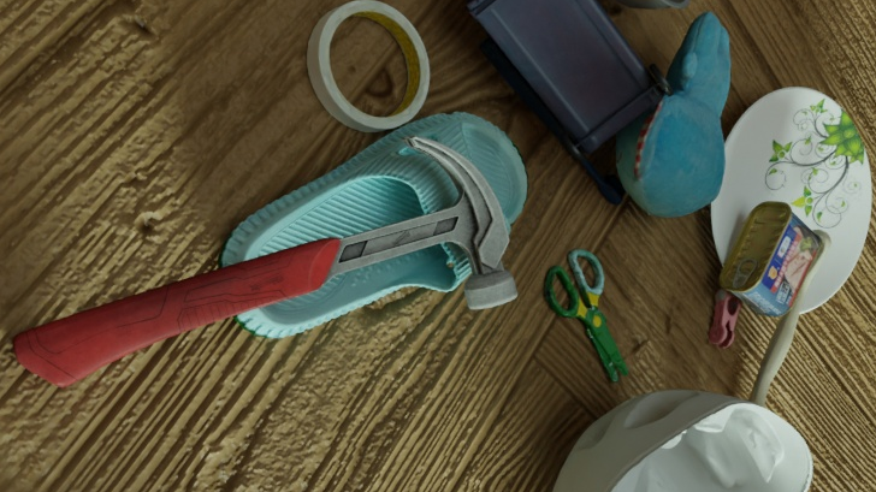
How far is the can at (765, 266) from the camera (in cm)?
106.2
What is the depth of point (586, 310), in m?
0.961
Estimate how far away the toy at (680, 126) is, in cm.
96.8
